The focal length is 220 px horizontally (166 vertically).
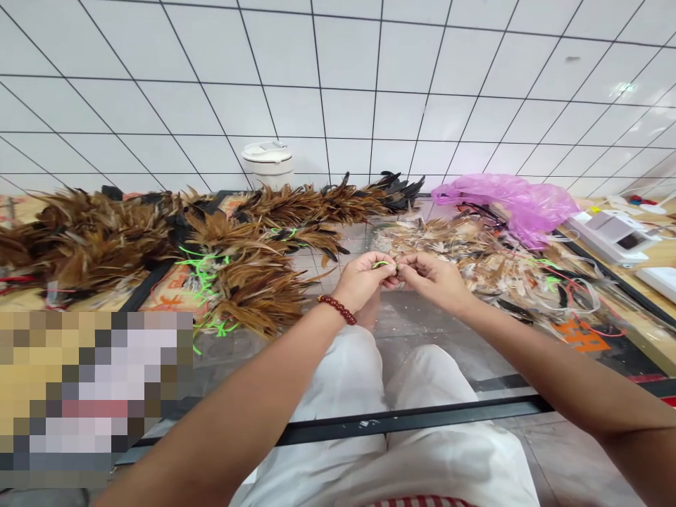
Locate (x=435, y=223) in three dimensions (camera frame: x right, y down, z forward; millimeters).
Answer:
(200, -82, 430)

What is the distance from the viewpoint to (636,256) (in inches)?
14.01

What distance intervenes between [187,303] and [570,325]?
56.0cm

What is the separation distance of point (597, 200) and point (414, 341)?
3.225ft

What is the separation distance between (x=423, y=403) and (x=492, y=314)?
30.0cm

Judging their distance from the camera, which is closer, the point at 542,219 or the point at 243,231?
the point at 243,231

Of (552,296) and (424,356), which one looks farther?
(424,356)

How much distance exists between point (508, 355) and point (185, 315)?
1.309 feet

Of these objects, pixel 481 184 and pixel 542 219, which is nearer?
pixel 542 219

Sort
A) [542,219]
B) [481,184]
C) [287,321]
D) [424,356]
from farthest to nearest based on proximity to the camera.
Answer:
[424,356], [481,184], [542,219], [287,321]

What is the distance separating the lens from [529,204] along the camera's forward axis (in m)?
0.40

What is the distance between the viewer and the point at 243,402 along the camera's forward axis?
0.20 m

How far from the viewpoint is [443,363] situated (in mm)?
498

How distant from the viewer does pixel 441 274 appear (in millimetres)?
267

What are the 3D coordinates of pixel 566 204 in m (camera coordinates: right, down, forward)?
(0.478, -0.136, 0.401)

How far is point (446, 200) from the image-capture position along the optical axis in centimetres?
53.1

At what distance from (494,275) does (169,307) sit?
19.78 inches

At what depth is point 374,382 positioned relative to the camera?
42.5 cm

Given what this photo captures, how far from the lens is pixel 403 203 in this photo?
483 millimetres

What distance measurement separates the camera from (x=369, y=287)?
0.896 feet

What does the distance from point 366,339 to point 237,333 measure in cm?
31.1

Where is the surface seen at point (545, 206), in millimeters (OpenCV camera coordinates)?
(424, -129, 399)

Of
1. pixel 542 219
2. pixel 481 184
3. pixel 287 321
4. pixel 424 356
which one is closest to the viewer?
pixel 287 321
